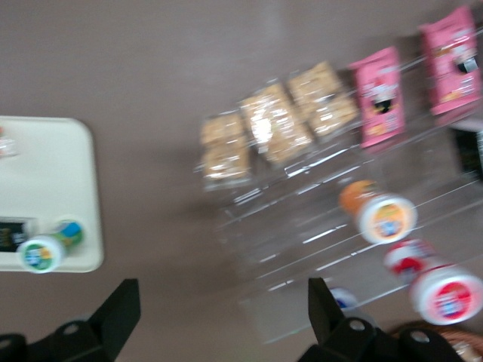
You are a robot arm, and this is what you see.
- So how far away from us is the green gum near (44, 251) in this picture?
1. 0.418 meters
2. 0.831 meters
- 1.
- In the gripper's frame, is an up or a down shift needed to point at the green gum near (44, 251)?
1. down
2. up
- 1.
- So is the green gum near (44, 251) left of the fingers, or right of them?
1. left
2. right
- 1.
